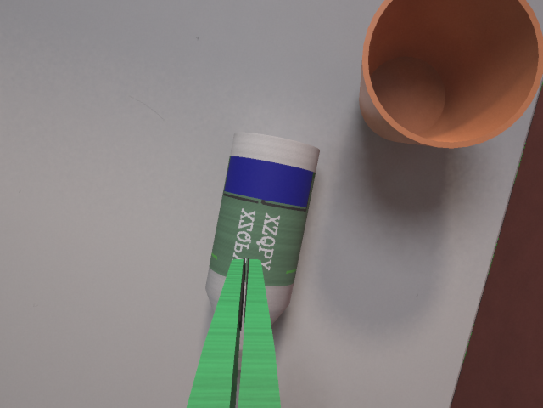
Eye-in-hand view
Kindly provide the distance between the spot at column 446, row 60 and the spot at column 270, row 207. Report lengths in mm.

156

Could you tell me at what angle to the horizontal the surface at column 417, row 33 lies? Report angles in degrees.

81

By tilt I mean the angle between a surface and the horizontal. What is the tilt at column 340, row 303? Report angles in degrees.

0

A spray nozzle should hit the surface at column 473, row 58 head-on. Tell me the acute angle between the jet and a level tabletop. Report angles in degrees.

9

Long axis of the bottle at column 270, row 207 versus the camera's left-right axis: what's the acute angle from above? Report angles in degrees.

79

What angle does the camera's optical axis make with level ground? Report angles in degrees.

87

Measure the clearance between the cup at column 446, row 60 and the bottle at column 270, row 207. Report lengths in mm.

37

